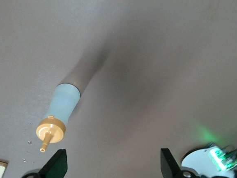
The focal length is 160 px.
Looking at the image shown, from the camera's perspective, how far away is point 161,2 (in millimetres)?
358

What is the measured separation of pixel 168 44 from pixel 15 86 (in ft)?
1.39

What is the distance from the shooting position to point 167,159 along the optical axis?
4.84 inches

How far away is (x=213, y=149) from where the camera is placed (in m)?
0.58

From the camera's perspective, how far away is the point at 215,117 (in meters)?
0.53

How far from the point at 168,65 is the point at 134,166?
1.431 feet

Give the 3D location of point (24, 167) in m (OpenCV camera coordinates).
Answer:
(-0.354, 0.296, 0.601)

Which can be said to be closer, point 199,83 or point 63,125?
point 63,125

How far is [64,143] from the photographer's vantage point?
1.808 ft

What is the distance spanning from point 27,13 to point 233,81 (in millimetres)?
573

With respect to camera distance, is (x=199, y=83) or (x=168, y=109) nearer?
(x=199, y=83)

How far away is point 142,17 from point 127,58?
0.338 feet

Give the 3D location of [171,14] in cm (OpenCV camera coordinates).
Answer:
(12.4, -17.4, 37.0)

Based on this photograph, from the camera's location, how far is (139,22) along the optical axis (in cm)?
37.5

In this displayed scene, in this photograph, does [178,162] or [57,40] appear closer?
[57,40]

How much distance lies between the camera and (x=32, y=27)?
0.37 metres

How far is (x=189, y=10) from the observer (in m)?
0.37
